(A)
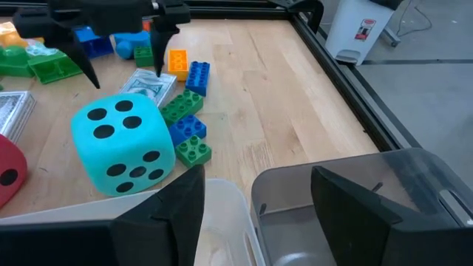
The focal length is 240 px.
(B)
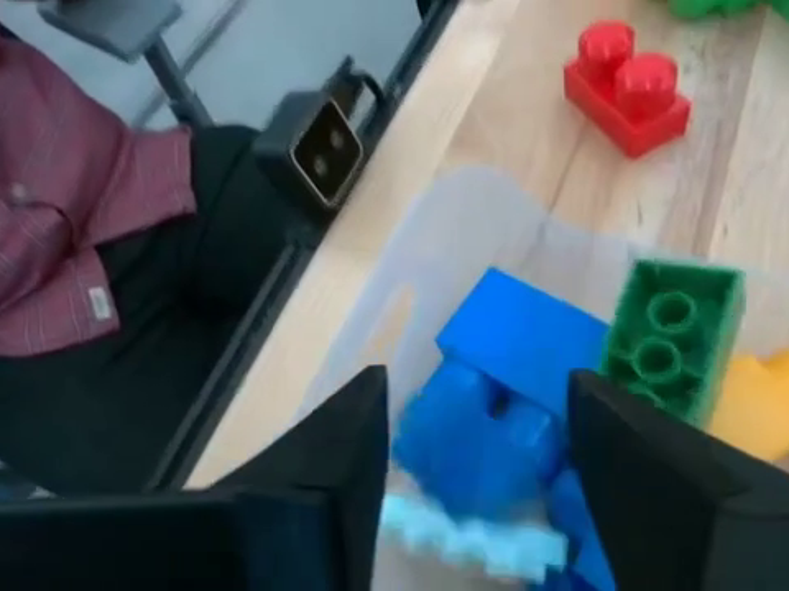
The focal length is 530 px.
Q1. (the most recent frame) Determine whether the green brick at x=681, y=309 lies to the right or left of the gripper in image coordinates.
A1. Right

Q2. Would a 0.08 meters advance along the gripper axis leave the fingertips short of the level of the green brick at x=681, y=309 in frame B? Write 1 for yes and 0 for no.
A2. 0

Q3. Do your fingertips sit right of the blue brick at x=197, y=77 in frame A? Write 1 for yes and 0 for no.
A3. 1

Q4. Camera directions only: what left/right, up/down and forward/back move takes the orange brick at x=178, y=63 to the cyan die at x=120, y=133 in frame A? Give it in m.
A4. Left by 0.007 meters, down by 0.117 meters, back by 0.182 meters

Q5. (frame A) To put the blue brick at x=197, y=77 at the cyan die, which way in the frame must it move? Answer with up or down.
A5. Down

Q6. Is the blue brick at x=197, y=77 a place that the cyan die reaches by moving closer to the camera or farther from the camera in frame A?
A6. Farther

